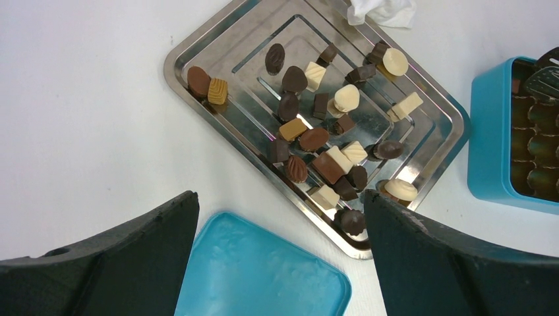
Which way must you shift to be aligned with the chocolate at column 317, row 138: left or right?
right
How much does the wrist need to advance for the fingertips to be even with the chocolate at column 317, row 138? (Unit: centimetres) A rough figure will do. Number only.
15
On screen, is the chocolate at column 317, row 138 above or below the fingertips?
above
